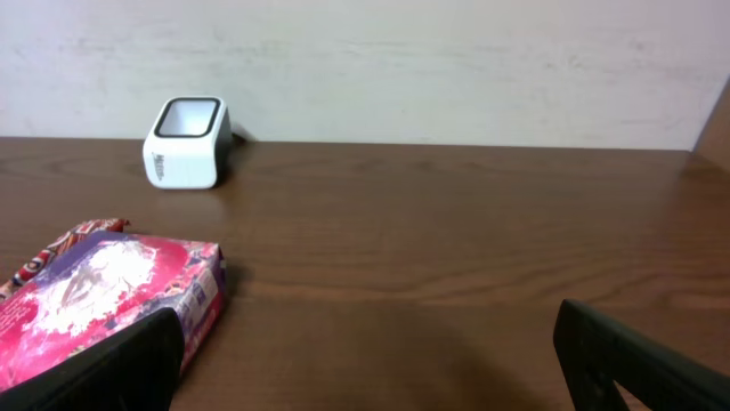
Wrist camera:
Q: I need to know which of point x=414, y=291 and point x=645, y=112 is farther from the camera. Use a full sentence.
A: Of point x=414, y=291 and point x=645, y=112, the one farther from the camera is point x=645, y=112.
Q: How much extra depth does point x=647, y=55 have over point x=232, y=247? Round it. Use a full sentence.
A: The depth of point x=647, y=55 exceeds that of point x=232, y=247 by 0.15 meters.
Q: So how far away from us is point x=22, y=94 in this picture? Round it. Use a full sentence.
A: Point x=22, y=94 sits 0.57 meters from the camera.
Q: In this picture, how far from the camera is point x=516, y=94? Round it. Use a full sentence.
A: Point x=516, y=94 has a depth from the camera of 0.56 meters.
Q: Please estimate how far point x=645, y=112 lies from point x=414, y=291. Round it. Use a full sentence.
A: The vector from point x=645, y=112 to point x=414, y=291 has a length of 0.51 meters.
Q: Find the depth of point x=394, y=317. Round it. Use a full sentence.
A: Point x=394, y=317 lies at roughly 0.30 meters from the camera.
